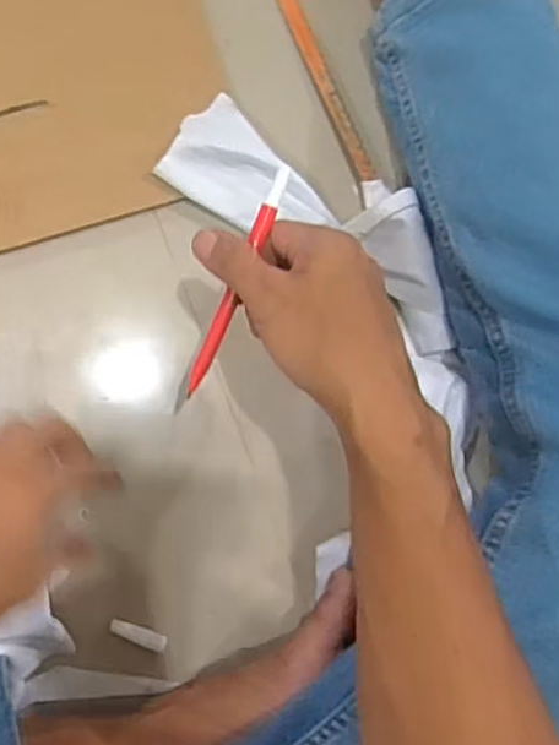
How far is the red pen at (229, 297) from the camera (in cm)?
41.2
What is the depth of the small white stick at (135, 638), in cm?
48.3
